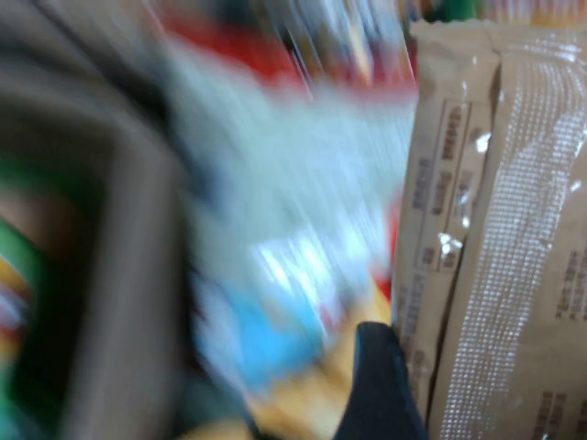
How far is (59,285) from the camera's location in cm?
31.4

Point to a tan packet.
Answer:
(500, 230)

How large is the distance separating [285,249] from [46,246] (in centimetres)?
13.9

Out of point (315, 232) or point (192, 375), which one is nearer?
point (315, 232)

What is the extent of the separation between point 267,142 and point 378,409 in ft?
0.574

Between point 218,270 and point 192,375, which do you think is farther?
point 192,375

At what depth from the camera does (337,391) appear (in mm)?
253

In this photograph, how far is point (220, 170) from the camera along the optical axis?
9.48 inches

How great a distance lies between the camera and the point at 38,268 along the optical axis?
0.294 metres

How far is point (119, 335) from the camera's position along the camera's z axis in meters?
0.227

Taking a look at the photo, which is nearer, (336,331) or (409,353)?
(409,353)

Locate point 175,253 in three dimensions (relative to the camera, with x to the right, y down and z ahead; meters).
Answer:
(-0.053, 0.012, 0.254)

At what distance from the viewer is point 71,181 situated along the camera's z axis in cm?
30.5

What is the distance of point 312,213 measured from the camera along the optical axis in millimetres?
241

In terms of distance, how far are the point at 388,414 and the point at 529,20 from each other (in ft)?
0.932

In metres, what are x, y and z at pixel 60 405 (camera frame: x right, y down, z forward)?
(-0.130, 0.101, 0.317)

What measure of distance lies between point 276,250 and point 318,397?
71 millimetres

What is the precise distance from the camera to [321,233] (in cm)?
24.2
